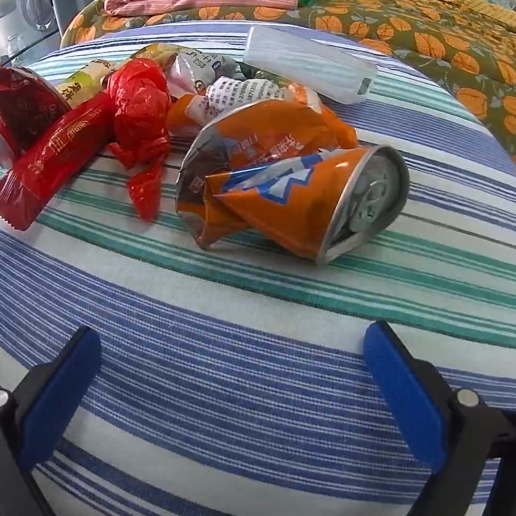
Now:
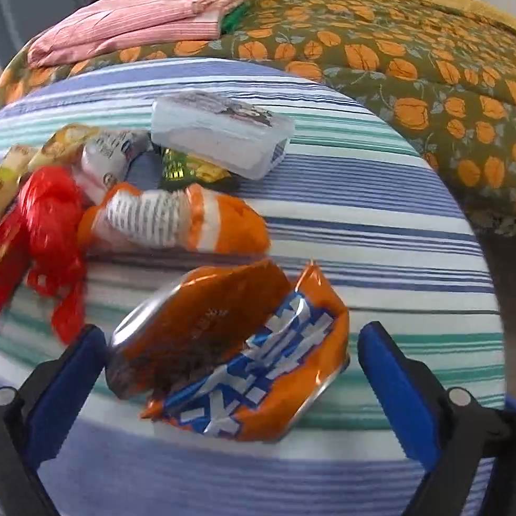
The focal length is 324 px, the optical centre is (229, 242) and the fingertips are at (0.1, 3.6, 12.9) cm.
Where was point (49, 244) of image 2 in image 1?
[140, 111]
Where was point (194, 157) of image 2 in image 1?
[286, 78]
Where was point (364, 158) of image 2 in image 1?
[436, 116]
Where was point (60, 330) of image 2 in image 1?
[133, 193]
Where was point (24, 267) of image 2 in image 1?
[98, 147]
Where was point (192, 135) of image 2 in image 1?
[286, 60]
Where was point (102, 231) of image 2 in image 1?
[196, 113]
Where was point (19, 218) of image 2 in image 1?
[103, 101]
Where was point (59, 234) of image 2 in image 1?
[152, 105]
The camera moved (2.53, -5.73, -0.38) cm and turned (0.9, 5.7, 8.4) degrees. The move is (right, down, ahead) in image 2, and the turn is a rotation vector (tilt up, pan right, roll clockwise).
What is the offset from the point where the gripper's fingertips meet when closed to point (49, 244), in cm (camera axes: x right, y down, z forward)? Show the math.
Same point in image 1: (140, 111)
Lens distortion: too large to triangulate
Depth by eye ≈ 15.5 cm
Right of the camera ≈ -9.8 cm
Down from the camera ≈ 0.1 cm
From the fingertips = (right, down, depth) − fingertips = (-9.8, 0.1, 15.5) − (0.1, 3.6, 12.9) = (-9.9, -3.5, 2.6) cm
Between the fingers? no
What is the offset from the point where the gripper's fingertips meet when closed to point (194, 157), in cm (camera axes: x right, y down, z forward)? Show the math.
Same point in image 1: (286, 78)
Lens distortion: too large to triangulate
Depth by eye ≈ 21.2 cm
Right of the camera ≈ -2.4 cm
Down from the camera ≈ -5.8 cm
From the fingertips = (right, down, depth) − fingertips = (-2.4, -5.8, 21.2) − (0.1, 3.6, 12.9) = (-2.5, -9.4, 8.3) cm
Between the fingers? no
